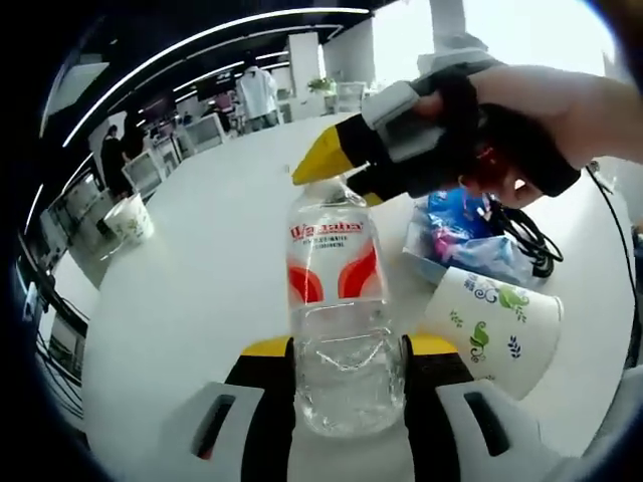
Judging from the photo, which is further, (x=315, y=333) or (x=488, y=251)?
(x=488, y=251)

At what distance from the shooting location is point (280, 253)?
0.217m

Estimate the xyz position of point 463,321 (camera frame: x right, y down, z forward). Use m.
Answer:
(0.063, 0.039, 0.095)

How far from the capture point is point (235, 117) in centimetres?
225.2

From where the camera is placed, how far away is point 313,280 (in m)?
0.097

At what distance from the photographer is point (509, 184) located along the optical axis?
91 mm

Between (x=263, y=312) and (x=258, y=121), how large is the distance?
274.0 centimetres

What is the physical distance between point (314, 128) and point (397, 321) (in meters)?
0.689

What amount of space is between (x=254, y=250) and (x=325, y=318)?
0.164 m

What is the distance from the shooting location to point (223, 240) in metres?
0.243

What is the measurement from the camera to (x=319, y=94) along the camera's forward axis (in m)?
2.509

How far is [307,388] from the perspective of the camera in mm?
85

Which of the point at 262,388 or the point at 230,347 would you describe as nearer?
the point at 262,388

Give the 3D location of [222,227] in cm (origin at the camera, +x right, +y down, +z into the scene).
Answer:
(-17.1, -2.8, 26.5)

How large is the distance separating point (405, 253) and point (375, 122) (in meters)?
0.099

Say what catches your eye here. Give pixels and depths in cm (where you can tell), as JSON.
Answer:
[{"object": "coiled black cable", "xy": [527, 236]}, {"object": "blue packet", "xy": [466, 236], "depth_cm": 16.3}, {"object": "patterned paper cup", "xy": [492, 326], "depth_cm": 8.4}, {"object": "white table", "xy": [201, 301], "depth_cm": 17.6}]

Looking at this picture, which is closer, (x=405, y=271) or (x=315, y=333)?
(x=315, y=333)

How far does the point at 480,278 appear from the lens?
106 millimetres
